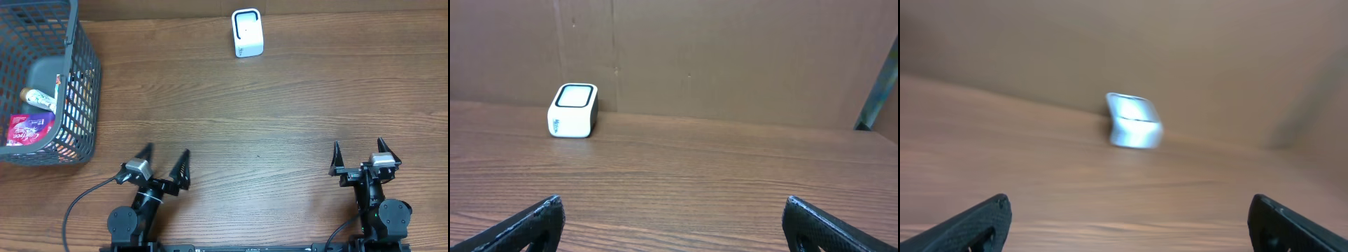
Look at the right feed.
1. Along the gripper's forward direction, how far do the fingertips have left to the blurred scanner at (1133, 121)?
40 cm
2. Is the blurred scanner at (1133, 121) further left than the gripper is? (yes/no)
no
